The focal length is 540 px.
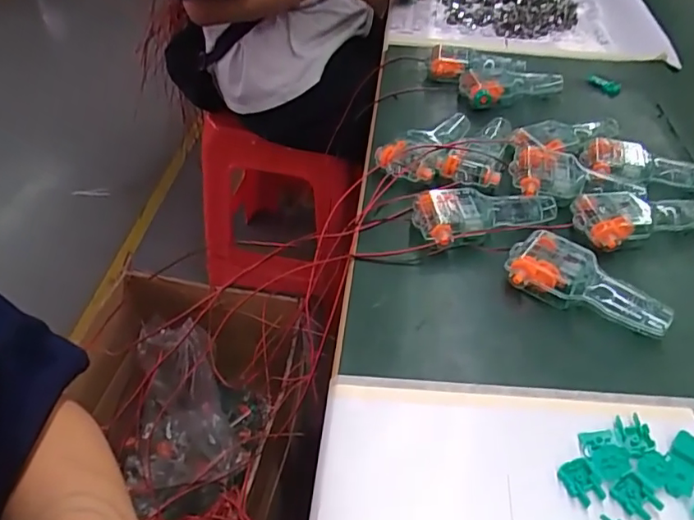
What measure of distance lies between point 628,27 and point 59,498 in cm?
131.0

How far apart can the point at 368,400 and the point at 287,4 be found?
73.5 centimetres

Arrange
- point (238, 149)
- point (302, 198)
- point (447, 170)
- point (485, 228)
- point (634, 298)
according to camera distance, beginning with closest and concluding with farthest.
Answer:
1. point (634, 298)
2. point (485, 228)
3. point (447, 170)
4. point (238, 149)
5. point (302, 198)

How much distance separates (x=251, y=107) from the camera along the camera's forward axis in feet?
3.174

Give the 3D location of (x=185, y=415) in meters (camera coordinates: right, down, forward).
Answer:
(-0.281, 0.273, 0.978)

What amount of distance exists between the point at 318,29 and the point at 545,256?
664mm

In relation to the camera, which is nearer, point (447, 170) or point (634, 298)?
point (634, 298)

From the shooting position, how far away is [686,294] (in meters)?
0.420

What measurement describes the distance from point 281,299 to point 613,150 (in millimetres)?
528

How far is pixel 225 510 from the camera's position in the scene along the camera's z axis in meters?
0.615

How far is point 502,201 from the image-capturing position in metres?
0.475

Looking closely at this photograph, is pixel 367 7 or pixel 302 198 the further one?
pixel 302 198

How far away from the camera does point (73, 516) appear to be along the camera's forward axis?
264 millimetres

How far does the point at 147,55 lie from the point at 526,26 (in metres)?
1.215

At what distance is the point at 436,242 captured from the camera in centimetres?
44.6

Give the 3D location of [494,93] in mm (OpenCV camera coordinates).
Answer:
(175, -197, 631)

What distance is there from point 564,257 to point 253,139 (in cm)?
73.8

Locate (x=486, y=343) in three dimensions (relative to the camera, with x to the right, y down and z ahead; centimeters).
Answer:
(10.2, 6.1, 38.9)

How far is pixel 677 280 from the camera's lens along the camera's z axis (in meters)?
0.435

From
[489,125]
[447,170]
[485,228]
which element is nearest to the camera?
[485,228]

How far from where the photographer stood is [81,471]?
0.296 m

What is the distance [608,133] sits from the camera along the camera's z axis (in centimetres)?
57.1

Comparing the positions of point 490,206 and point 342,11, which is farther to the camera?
point 342,11
